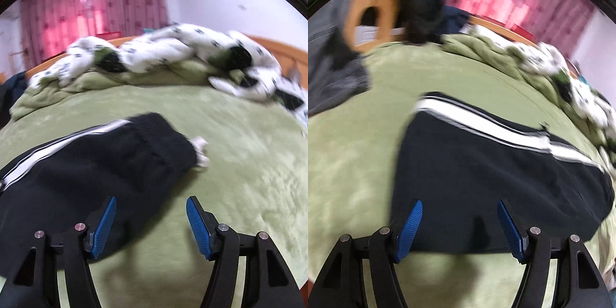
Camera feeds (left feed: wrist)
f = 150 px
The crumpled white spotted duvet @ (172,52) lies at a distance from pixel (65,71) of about 50.1cm.
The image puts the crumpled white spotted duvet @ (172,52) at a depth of 46.6cm.
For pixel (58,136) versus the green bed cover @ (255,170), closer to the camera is the green bed cover @ (255,170).
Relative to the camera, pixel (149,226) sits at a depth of 16.9cm.
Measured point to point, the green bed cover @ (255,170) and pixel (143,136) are 20.5cm apart.
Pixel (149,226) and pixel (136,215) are 2.5cm apart.
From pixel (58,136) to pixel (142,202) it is 33.6cm.
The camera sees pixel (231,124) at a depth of 33.5cm.
